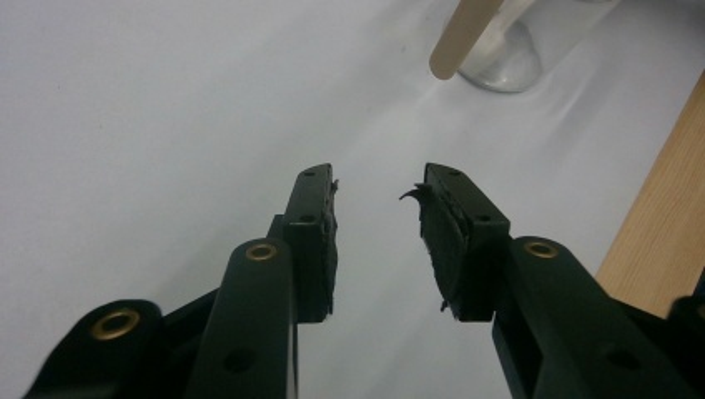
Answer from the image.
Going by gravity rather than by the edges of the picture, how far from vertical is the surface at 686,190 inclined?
87 deg.
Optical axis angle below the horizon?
67 deg.
